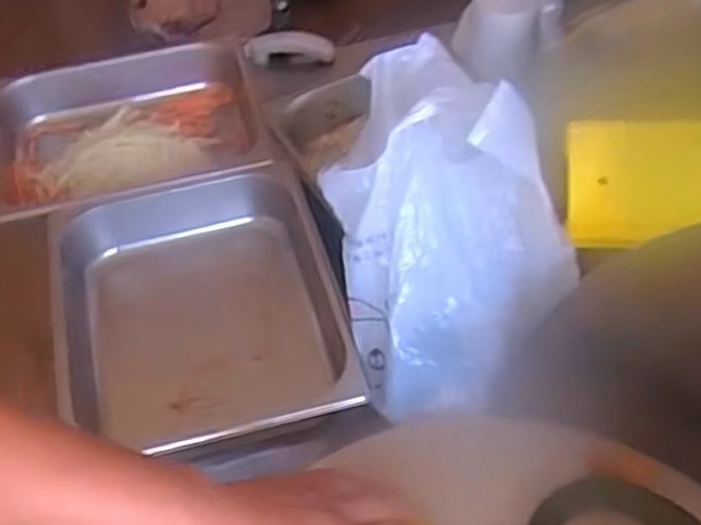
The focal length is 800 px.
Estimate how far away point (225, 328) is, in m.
0.738
